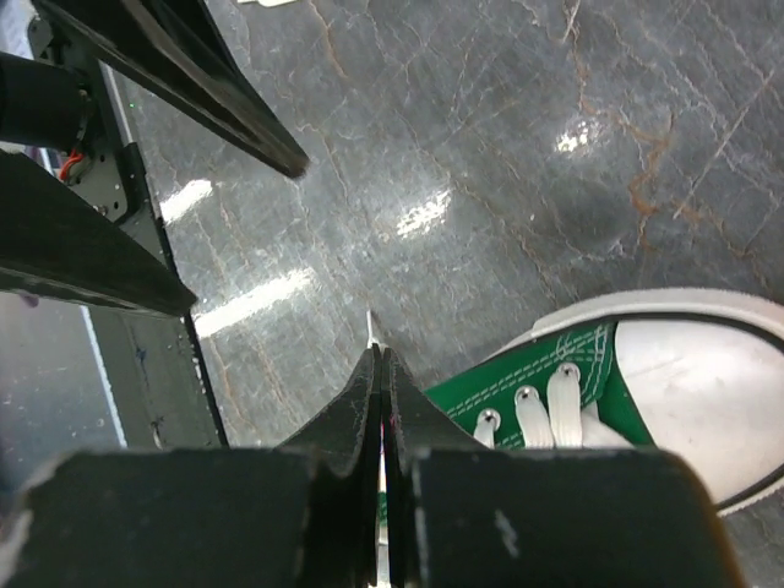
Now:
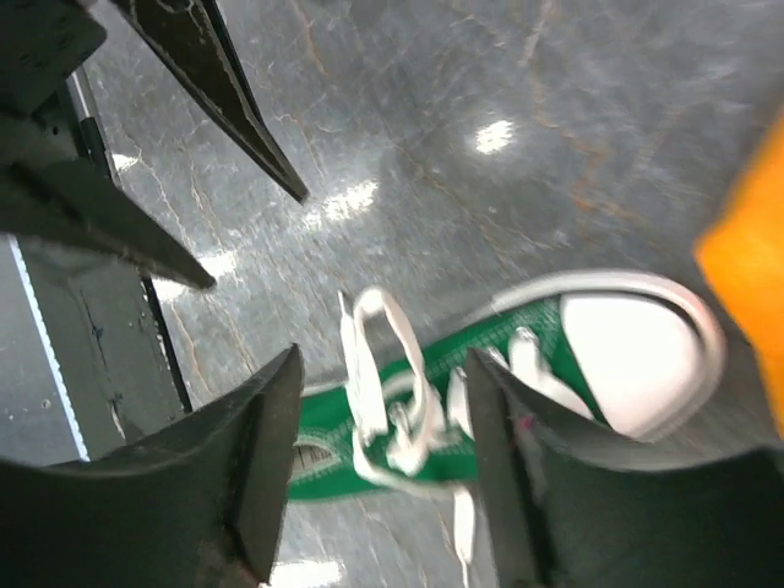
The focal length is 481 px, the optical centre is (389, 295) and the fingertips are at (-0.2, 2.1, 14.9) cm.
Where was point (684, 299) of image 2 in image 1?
[779, 323]
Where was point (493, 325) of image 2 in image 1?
[530, 358]
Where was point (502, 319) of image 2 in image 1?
[541, 349]
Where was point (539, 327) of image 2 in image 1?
[586, 362]
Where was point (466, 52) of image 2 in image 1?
[495, 34]
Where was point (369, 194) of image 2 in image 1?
[393, 204]
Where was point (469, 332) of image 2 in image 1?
[503, 366]
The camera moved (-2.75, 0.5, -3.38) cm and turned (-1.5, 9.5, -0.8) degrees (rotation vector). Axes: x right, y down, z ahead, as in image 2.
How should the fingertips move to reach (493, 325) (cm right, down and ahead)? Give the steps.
Match in image 1: (530, 358)
Lens distortion: small
Without the rotation = (530, 358) rotated by (1.5, -9.5, 0.8) degrees = (446, 345)
Disparity in x = 446 - 493 = -47 px
Pixels from centre = 446 - 389 = 57 px
Depth = (focal length × move right - pixels from centre × move ahead) / disparity = (481 × (-2.75) - 57 × (-3.38)) / (-47) = (-1322.75 - (-192.66)) / (-47) = -1130.09 / (-47) = 24.0 cm
Right of the camera = (x - centre x) × depth / focal length = (493 - 389) × 24.0 / 481 = 5.2 cm
Down from the camera = (y - centre y) × depth / focal length = (325 - 295) × 24.0 / 481 = 1.5 cm
Offset = (right, down, depth) - fingertips = (5.2, 1.5, 24.0) - (-0.2, 2.1, 14.9) = (5.4, -0.6, 9.1) cm
Is that point where the fingertips would close? no
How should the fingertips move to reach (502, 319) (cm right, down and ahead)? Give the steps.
Match in image 1: (541, 349)
Lens distortion: small
Without the rotation = (541, 349) rotated by (1.5, -9.5, 0.8) degrees = (456, 336)
Disparity in x = 456 - 502 = -46 px
Pixels from centre = 456 - 389 = 67 px
Depth = (focal length × move right - pixels from centre × move ahead) / disparity = (481 × (-2.75) - 67 × (-3.38)) / (-46) = (-1322.75 - (-226.46)) / (-46) = -1096.29 / (-46) = 23.8 cm
Right of the camera = (x - centre x) × depth / focal length = (502 - 389) × 23.8 / 481 = 5.6 cm
Down from the camera = (y - centre y) × depth / focal length = (319 - 295) × 23.8 / 481 = 1.2 cm
Offset = (right, down, depth) - fingertips = (5.6, 1.2, 23.8) - (-0.2, 2.1, 14.9) = (5.8, -0.9, 8.9) cm
Is that point where the fingertips would close? no
